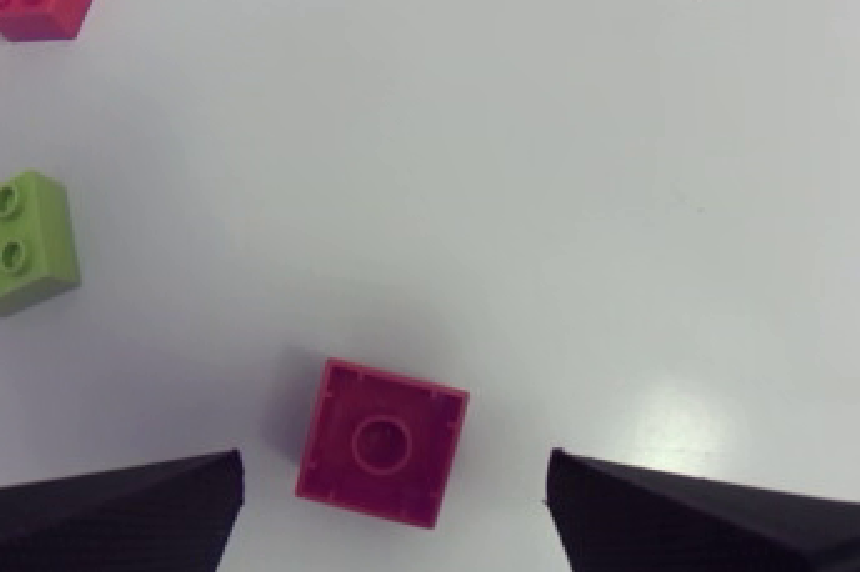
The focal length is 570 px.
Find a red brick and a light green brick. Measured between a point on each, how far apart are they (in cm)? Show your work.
Red brick: at (383, 435), depth ≈ 12.5 cm
Light green brick: at (16, 241), depth ≈ 12.3 cm
Offset in the image plane ≈ 10.8 cm
Depth offset = 12.5 - 12.3 = 0.2 cm
Straight-line distance = √(offset in the image plane² + depth offset²) = √(10.8² + 0.2²) = 10.8 cm
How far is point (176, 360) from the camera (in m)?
0.14
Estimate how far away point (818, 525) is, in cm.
4.7
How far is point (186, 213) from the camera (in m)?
0.14
